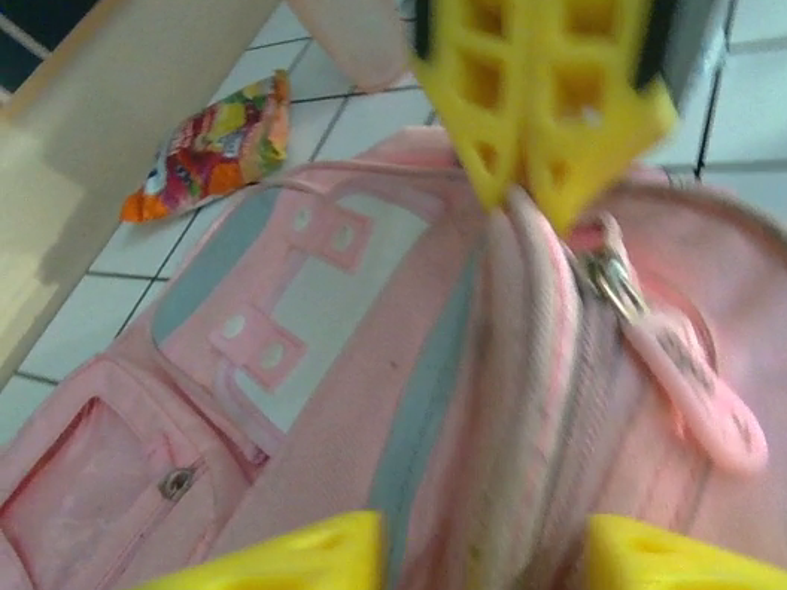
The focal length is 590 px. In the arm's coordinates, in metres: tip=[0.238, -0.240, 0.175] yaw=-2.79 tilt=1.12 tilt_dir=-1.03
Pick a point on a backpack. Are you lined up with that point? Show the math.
Backpack: pixel (300, 356)
Going straight down, the gripper lands at: (482, 544)
Gap right in the picture ~ -0.100 m
Gap up in the picture ~ 0.099 m
Picture right, in the arm's axes = (cos(yaw), sin(yaw)) = (cos(-2.79), sin(-2.79)) = (-0.939, -0.344)
Picture up, in the arm's axes = (-sin(yaw), cos(yaw)) = (0.344, -0.939)
Move = gap right * picture right + gap up * picture up = -0.100 * (-0.939, -0.344) + 0.099 * (0.344, -0.939) = (0.128, -0.059) m
New position = tip + move = (0.238, -0.240) + (0.128, -0.059) = (0.366, -0.299) m
Distance to move = sqrt(0.128**2 + (-0.059)**2) = 0.141 m
Lined up (within 0.02 m)? 0.141 >= 0.02, so no
